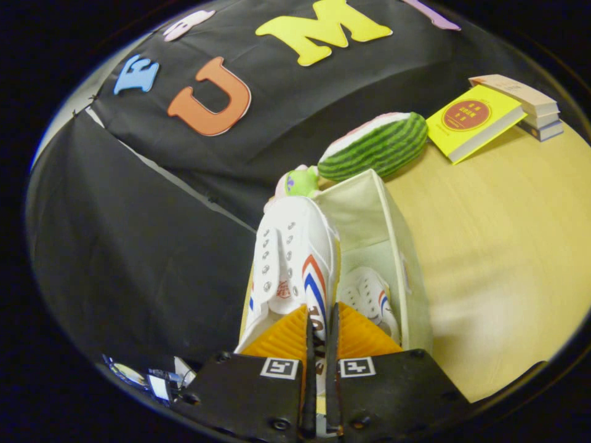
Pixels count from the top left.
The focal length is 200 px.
<question>Checking: how far is the spot at pixel (240,85) from my camera right now in centimeters? Answer in a sentence.</question>
<answer>The range from the camera to the spot at pixel (240,85) is 49.3 centimetres.</answer>
<question>Find the distance between the spot at pixel (159,181) and the camera. Measure in centimeters. Answer in a sentence.</question>
<answer>The depth at the spot at pixel (159,181) is 75.1 centimetres.</answer>
<question>What's the distance to the spot at pixel (196,240) from the camera position in centimeters? Answer in a sentence.</question>
<answer>Along the camera's viewing axis, the spot at pixel (196,240) is 80.9 centimetres out.</answer>
